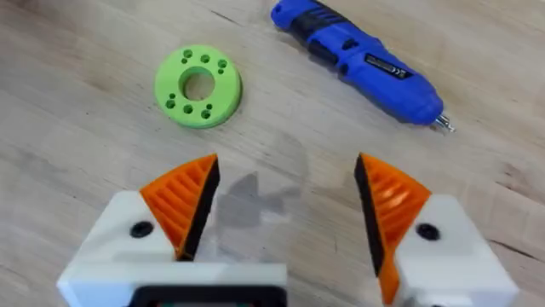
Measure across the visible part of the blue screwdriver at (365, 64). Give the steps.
Actual size ≈ 5.1 cm
Endpoints: (351, 85), (381, 43)
Size in the image = √((381 − 351)² + (85 − 43)²) = 52 px
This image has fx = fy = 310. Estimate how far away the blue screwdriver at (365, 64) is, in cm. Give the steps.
Depth = focal length × actual size ÷ size in the image = 310 × 5.1 ÷ 52 = 30.4 cm
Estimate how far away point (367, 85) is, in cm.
31.9
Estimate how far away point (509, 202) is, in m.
0.336
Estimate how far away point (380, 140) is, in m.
0.343
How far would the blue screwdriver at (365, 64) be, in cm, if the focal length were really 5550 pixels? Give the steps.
Depth = focal length × actual size ÷ size in the image = 5550 × 5.1 ÷ 52 = 544.3 cm
